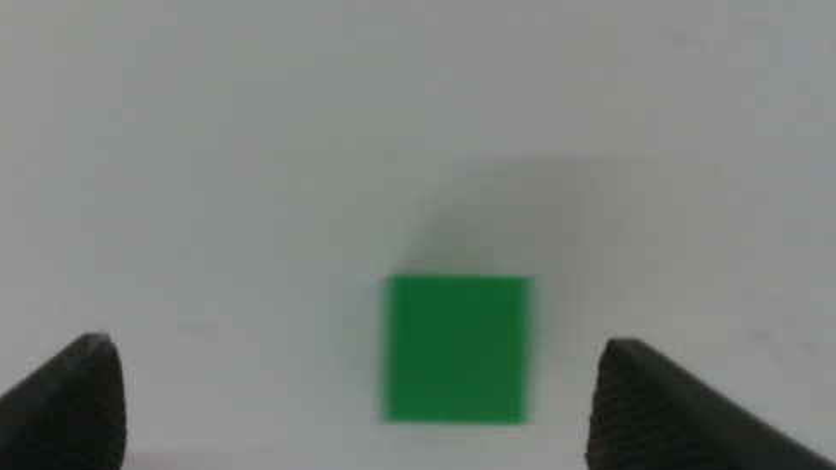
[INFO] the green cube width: 4.8 centimetres.
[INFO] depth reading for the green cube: 27.1 centimetres.
